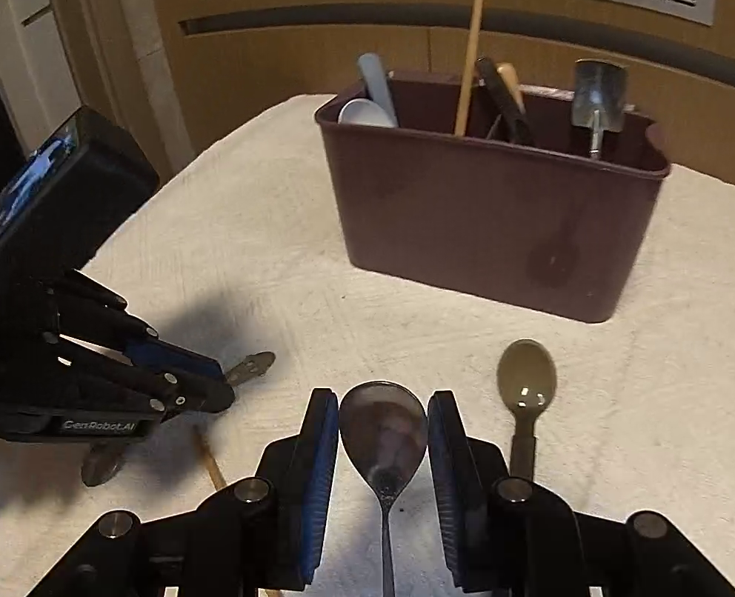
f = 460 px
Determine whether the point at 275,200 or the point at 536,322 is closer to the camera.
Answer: the point at 536,322
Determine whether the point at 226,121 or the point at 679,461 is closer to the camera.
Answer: the point at 679,461
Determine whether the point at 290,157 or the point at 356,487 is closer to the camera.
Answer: the point at 356,487
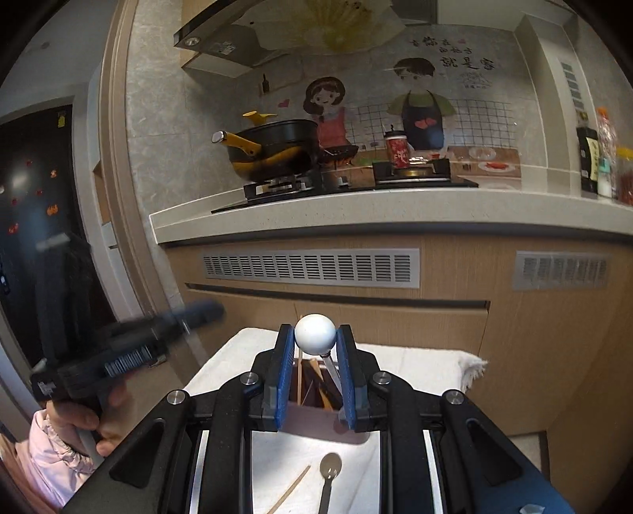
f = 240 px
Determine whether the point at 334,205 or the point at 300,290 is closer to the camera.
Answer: the point at 334,205
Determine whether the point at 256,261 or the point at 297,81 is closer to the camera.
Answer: the point at 256,261
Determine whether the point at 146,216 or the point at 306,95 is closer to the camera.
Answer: the point at 146,216
